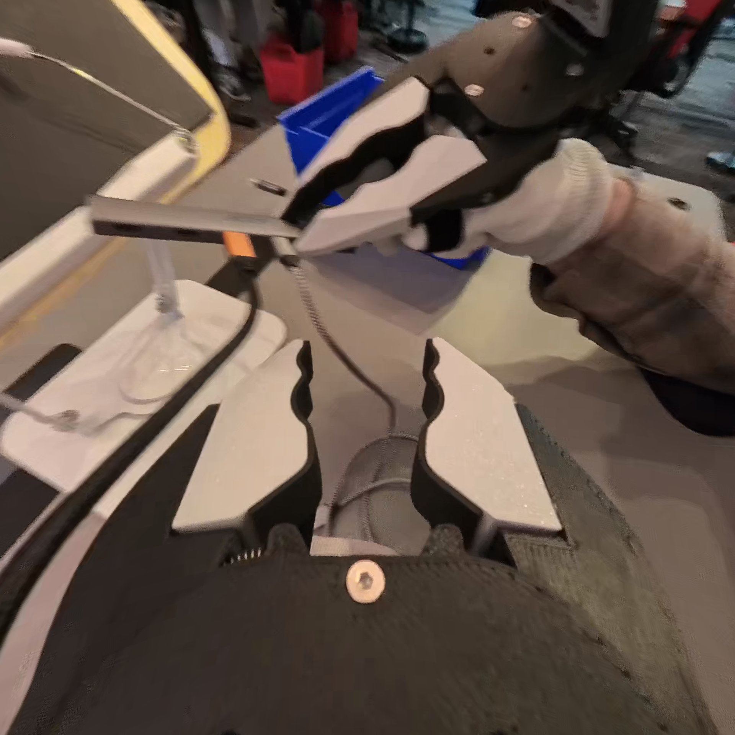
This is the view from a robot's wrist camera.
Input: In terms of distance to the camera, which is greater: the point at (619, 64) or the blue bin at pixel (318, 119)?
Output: blue bin at pixel (318, 119)
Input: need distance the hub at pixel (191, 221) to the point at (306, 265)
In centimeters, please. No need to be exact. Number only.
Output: 27
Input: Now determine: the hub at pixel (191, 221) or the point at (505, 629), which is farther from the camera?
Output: hub at pixel (191, 221)
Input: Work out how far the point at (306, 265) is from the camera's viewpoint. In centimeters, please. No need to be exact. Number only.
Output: 40
